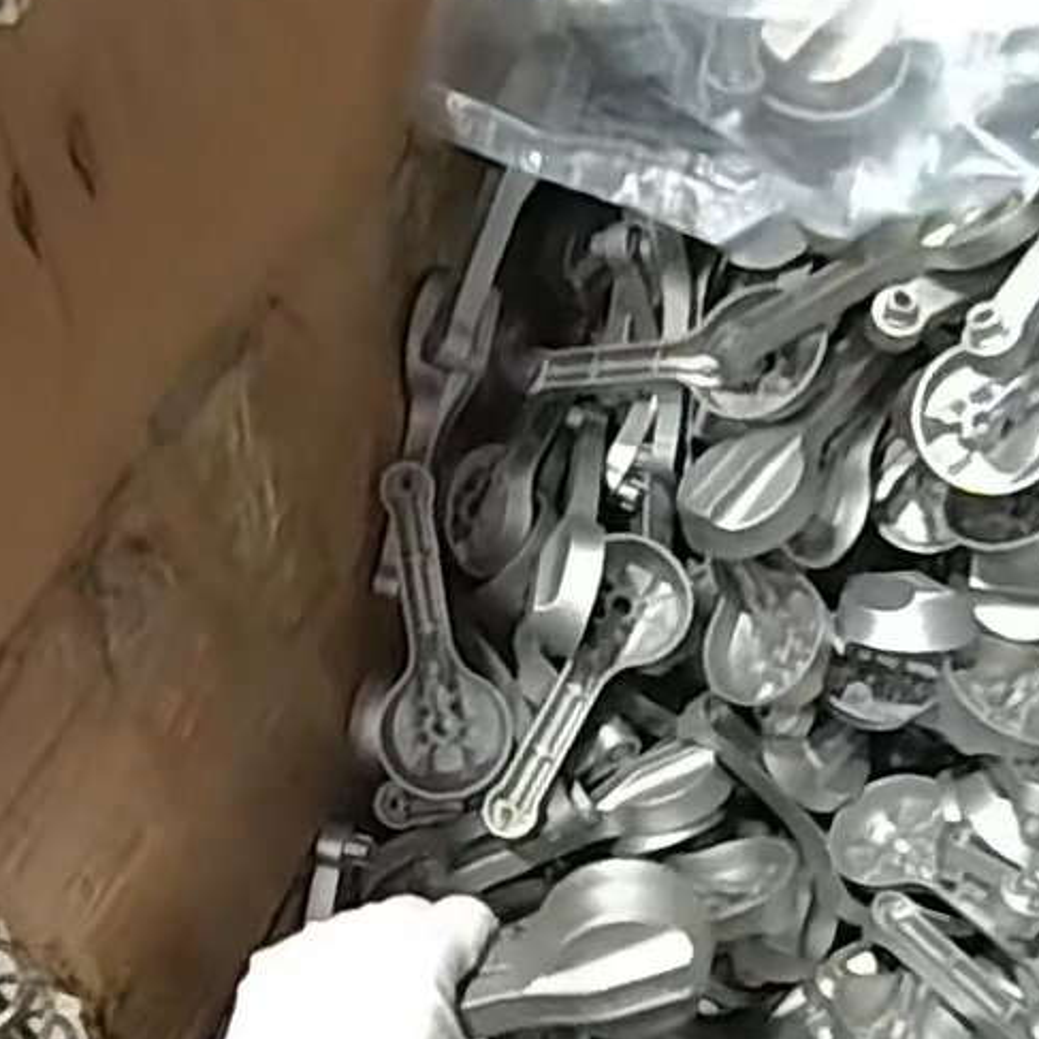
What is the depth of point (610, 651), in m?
0.574
